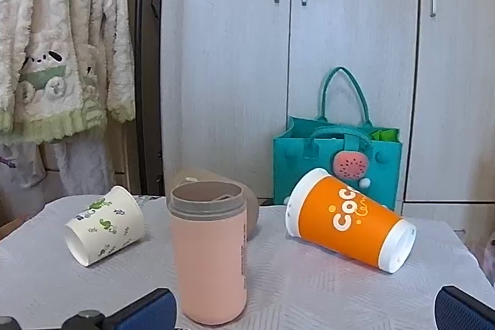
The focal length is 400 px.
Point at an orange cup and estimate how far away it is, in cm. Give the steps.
Location: (348, 220)
Endpoints: (332, 252), (366, 196)
Span in the image = sqrt((366 - 332)^2 + (252 - 196)^2) = 66 px
Real span: about 7.4 cm
Distance = focal length * real span / span in the image = 400 * 7.4 / 66 = 44.8 cm
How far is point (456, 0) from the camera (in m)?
0.992
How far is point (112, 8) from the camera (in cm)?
88.4
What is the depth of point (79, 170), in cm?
105.8
